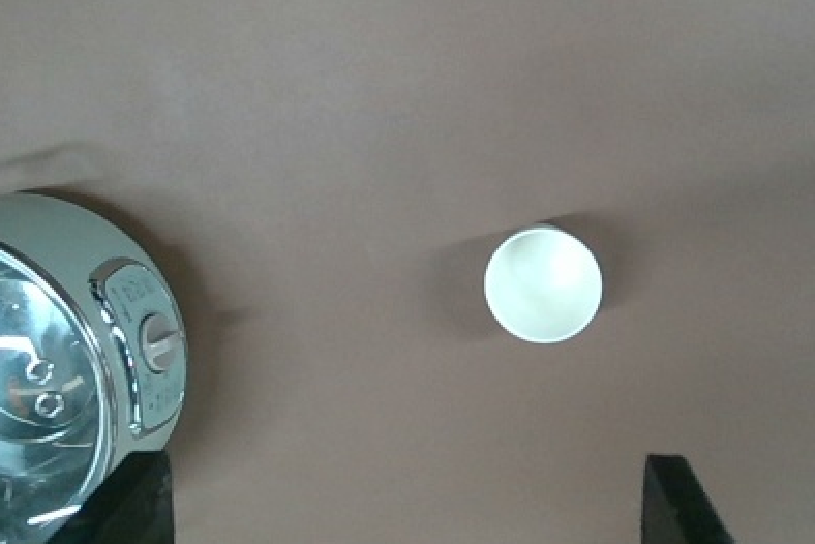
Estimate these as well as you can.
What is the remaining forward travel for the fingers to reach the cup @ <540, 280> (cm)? 38 cm
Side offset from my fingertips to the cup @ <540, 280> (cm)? right 7 cm
